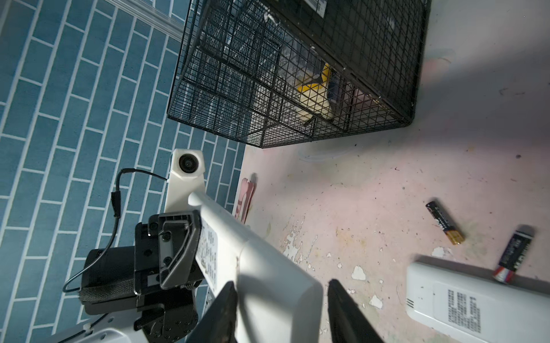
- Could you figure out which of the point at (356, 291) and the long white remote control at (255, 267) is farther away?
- the point at (356, 291)
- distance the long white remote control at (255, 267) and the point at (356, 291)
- 24.4 cm
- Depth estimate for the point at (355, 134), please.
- 31.6 cm
